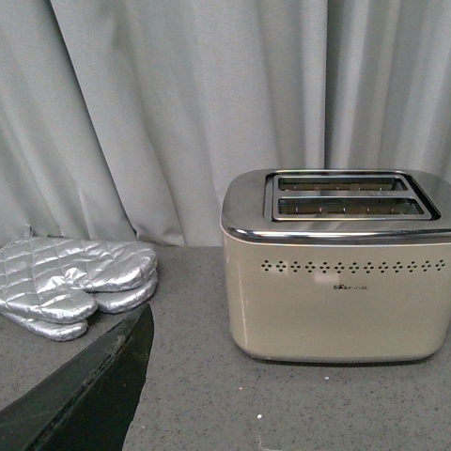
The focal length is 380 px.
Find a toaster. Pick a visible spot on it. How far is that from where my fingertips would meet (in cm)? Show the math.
Where the fingertips would meet: at (298, 313), depth ≈ 10.0 cm
Toaster: at (347, 262), depth ≈ 33.7 cm
Ahead = object depth - fingertip depth = 33.7 - 10.0 = 23.7 cm
Right of the fingertips ≈ 6.2 cm
Down from the fingertips ≈ 0.7 cm
Total distance = √(ahead² + right² + down²) = √(23.7² + 6.2² + 0.7²) = 24.5 cm
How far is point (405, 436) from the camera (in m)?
0.355
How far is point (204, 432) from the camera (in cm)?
35.8
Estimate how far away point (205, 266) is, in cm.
58.8
